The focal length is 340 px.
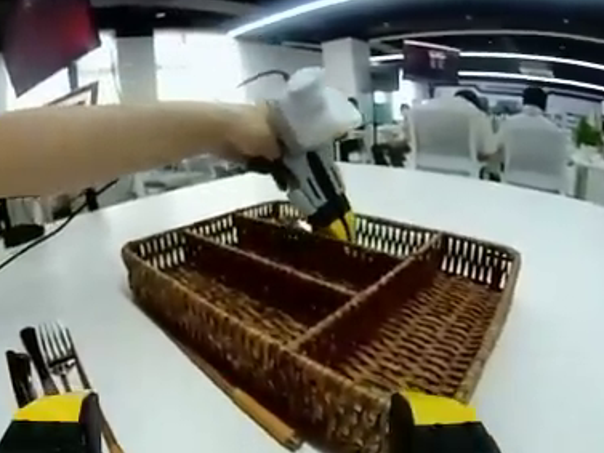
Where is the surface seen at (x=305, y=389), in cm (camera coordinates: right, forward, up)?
(0.4, 16.6, -8.6)

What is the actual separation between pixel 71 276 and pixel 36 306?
0.282ft

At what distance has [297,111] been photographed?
0.32m

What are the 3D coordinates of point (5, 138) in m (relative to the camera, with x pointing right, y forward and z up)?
(-0.268, 0.219, 0.092)

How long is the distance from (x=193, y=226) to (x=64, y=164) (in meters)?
0.18

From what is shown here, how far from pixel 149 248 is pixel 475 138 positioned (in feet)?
7.25

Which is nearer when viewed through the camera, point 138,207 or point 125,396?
point 125,396

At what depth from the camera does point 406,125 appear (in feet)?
7.66

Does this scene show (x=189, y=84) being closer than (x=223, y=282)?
No

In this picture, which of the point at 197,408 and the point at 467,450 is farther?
the point at 197,408

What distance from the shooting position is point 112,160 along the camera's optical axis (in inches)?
11.50

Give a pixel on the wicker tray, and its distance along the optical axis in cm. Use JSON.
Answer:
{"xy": [420, 328], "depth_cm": 26.0}

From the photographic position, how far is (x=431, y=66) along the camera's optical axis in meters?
2.73

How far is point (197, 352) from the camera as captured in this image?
0.24 m

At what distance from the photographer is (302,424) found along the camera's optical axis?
174 mm

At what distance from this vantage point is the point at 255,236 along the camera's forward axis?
16.71 inches

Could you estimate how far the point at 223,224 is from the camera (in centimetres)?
43.8

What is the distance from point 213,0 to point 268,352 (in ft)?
14.80
